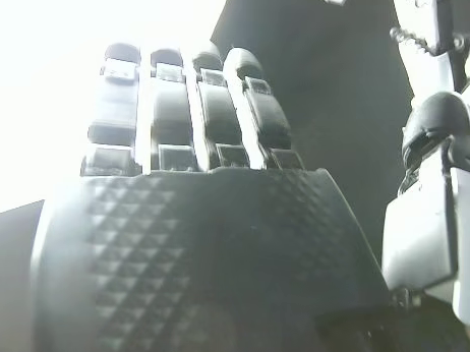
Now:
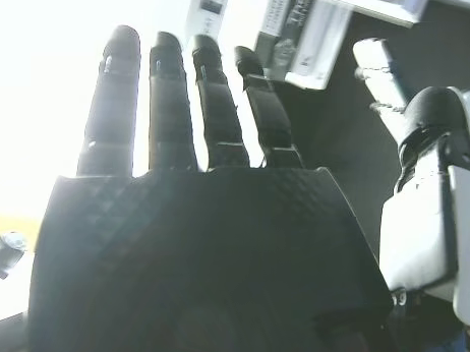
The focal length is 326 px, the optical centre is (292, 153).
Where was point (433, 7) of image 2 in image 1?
out of view
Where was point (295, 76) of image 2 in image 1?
out of view
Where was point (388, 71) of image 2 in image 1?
out of view
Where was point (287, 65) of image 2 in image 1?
out of view
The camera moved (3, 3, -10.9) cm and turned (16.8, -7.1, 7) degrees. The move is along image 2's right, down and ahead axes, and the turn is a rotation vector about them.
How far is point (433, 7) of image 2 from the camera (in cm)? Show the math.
Match in image 1: out of view, so can't triangulate
Depth ≈ 90.0 cm
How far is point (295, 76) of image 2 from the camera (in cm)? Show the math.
Match in image 1: out of view, so can't triangulate
Depth ≈ 35.0 cm
